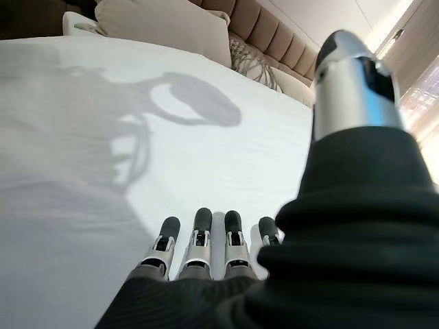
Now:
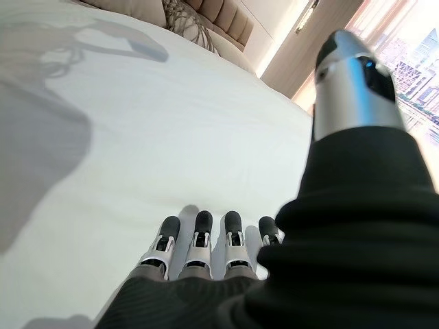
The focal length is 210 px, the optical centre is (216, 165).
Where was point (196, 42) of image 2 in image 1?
[258, 80]
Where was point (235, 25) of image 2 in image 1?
[302, 62]
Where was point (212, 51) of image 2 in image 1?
[275, 88]
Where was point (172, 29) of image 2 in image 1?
[236, 70]
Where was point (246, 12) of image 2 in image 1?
[315, 48]
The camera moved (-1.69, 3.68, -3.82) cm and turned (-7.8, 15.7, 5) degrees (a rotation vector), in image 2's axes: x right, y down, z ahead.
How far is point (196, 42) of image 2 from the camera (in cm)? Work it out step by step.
Match in image 1: (258, 80)
Lens distortion: small
With the camera's turn undone = (258, 80) rotated by (7.8, -15.7, -5) degrees = (191, 45)
Disparity in x = 191 − 196 = -5 px, too small to triangulate
Depth by eye ≈ 102.6 cm
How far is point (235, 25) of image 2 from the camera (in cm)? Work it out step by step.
Match in image 1: (302, 62)
Lens distortion: small
With the camera's turn undone = (302, 62) rotated by (7.8, -15.7, -5) degrees = (234, 27)
Disparity in y = 27 − 25 = 2 px, too small to triangulate
Depth by eye ≈ 164.5 cm
